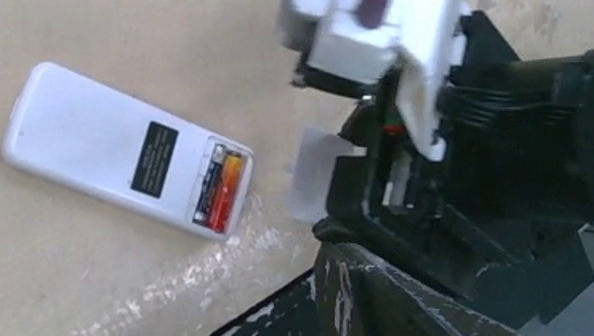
closer one (the spot at pixel [545, 287], the spot at pixel [264, 28])	The spot at pixel [264, 28].
closer one (the spot at pixel [445, 20], the spot at pixel [372, 32])	The spot at pixel [372, 32].
straight-line distance the spot at pixel [264, 28] to the spot at pixel [164, 39]	7 cm.
